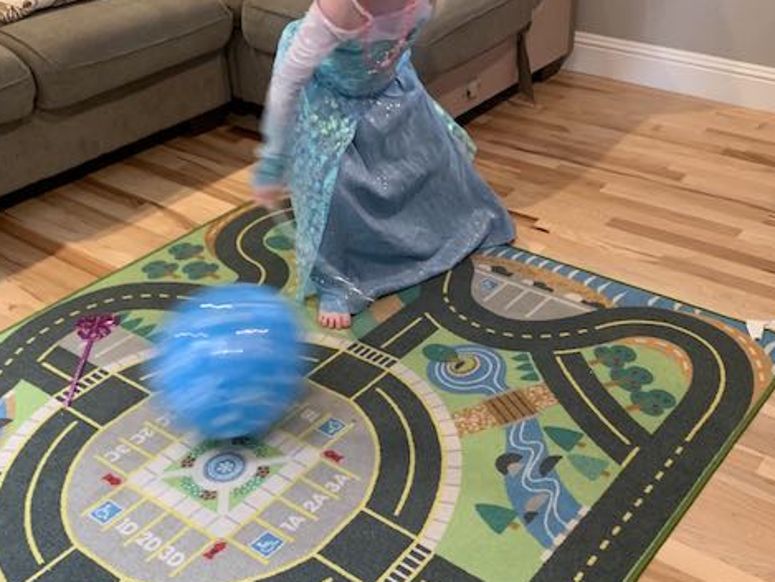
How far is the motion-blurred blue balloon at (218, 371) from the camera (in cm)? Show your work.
Edge pixels: (150, 361), (307, 361)
True size ≈ 28.8 cm
Apparent size = 307 - 150 = 157 px
Focal length ≈ 870 px
Depth = focal length × true size / apparent size = 870 × 28.8 / 157 = 159.6 cm
